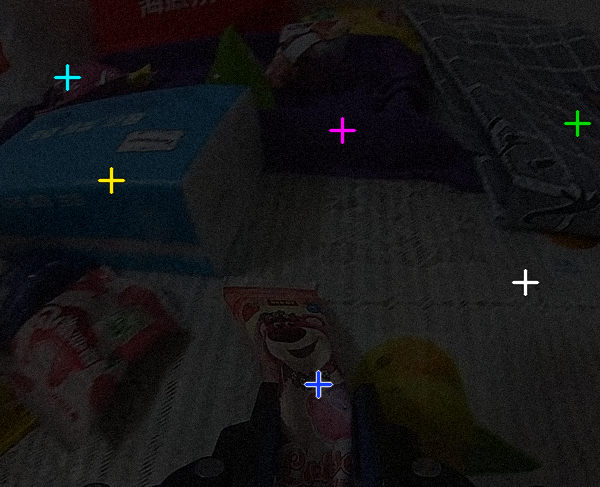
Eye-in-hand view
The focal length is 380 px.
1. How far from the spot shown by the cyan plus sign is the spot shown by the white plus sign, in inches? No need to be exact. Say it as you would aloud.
Thirteen inches
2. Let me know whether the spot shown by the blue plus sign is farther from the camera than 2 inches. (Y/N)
Y
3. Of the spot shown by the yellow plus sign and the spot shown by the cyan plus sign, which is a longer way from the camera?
The spot shown by the cyan plus sign
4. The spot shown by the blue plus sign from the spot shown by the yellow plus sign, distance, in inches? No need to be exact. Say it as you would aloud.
Four inches
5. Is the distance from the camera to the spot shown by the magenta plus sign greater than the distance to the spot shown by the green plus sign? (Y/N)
N
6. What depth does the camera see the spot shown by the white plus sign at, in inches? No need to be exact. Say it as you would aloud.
Six inches
